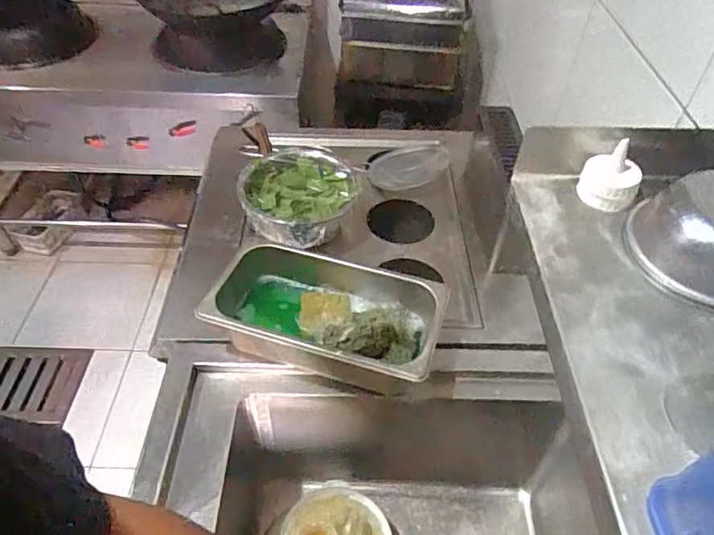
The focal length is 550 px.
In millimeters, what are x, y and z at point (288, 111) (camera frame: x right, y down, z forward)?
(-185, -422, 1482)

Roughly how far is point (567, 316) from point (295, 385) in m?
0.506

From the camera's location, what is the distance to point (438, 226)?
1.031 meters

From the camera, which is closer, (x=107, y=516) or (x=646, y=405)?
(x=646, y=405)

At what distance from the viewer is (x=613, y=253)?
0.413m

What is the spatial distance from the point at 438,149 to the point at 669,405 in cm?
87.5

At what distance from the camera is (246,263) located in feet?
2.763

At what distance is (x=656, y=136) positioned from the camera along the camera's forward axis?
1.467 feet

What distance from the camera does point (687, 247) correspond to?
0.387 meters

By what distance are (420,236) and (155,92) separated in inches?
32.69

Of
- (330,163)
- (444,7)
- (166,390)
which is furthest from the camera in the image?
(444,7)

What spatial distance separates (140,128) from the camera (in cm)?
147.7

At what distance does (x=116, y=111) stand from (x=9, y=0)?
46.7 centimetres

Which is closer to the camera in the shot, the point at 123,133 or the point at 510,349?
the point at 510,349

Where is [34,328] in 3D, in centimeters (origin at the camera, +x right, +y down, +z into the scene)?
(-113.0, 21.3, 192.6)

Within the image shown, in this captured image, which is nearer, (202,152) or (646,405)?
(646,405)

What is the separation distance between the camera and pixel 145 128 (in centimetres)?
148.0

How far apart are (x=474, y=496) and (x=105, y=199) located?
1471 mm

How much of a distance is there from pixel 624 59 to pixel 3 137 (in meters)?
1.729

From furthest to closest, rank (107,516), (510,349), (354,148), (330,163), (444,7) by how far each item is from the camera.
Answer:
(444,7), (354,148), (330,163), (510,349), (107,516)

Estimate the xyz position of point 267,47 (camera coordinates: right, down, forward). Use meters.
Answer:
(-0.258, -0.632, 1.582)

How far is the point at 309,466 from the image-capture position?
95.2 cm

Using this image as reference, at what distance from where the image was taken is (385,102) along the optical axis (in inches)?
69.18
